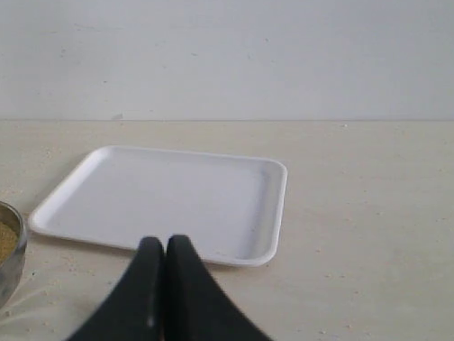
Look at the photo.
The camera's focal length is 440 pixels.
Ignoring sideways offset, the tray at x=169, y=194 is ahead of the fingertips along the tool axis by 36.6 centimeters.
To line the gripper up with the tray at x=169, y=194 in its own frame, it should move 0.7 centimeters to the right and 15.8 centimeters down.
